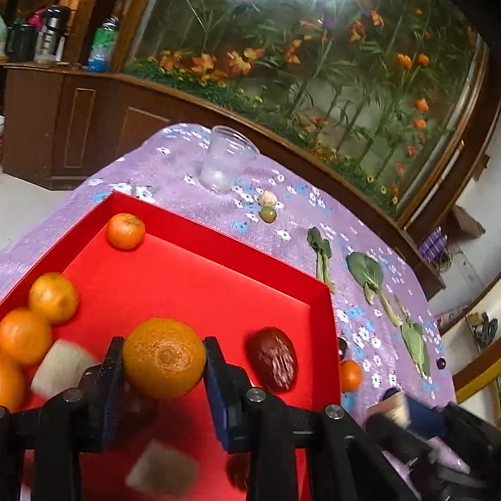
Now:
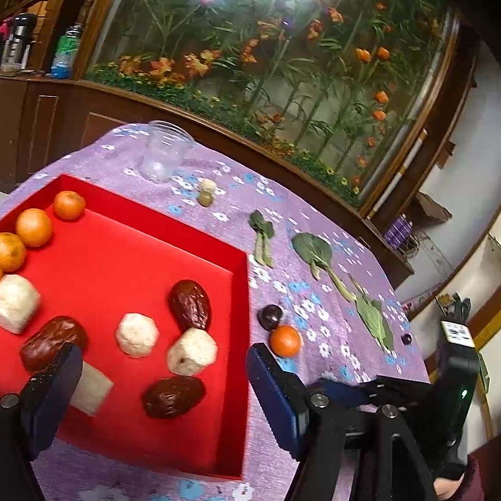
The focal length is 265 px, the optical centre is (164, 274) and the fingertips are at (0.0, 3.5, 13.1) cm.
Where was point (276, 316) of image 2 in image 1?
[342, 350]
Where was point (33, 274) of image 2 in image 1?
[87, 324]
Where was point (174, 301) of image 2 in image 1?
[257, 355]
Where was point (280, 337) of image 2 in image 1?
[346, 373]
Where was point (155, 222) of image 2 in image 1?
[228, 248]
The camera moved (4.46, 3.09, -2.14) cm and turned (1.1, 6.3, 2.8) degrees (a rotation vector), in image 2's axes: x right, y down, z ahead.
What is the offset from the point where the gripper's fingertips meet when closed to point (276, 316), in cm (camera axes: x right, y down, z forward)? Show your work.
In image 1: (342, 350)
Lens distortion: too large to triangulate
Depth: about 26.1 cm
Right of the camera: about 11.9 cm
Down from the camera: about 4.4 cm
Offset = (right, down, depth) - fingertips = (11.9, 4.4, 26.1) - (0.0, 3.5, 13.1) = (11.9, 0.9, 13.0) cm
Between the fingers? no
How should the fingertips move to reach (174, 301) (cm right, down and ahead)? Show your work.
In image 1: (257, 355)
Lens distortion: too large to triangulate
Depth: about 22.1 cm
Right of the camera = (x - centre x) * depth / focal length = (174 - 164) * 22.1 / 265 = 0.8 cm
Down from the camera = (y - centre y) * depth / focal length = (301 - 274) * 22.1 / 265 = 2.3 cm
Offset = (right, down, depth) - fingertips = (0.8, 2.3, 22.1) - (0.0, 3.5, 13.1) = (0.8, -1.2, 9.0) cm
Between the fingers? no
